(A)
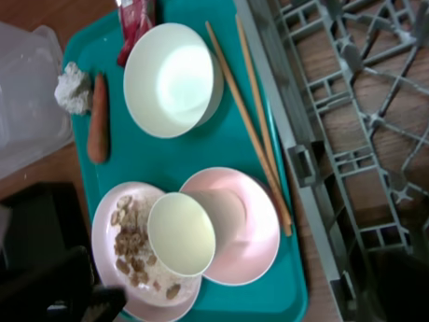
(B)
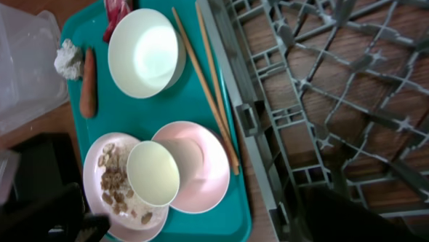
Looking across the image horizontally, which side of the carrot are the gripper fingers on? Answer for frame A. right
